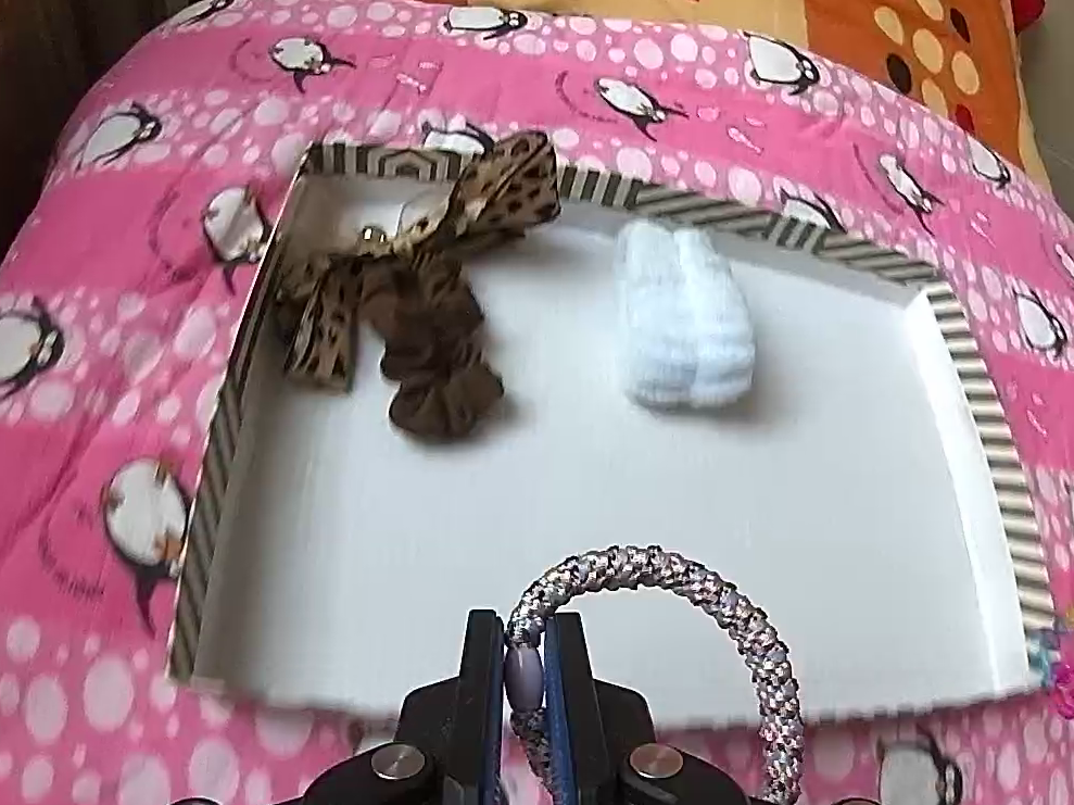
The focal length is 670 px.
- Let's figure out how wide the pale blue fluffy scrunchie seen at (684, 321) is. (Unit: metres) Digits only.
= 0.052
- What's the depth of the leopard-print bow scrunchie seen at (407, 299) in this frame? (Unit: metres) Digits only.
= 0.238
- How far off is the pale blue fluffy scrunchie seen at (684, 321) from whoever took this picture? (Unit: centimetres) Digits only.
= 24.3
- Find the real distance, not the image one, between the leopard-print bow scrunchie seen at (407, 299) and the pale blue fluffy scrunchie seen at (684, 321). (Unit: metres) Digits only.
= 0.104
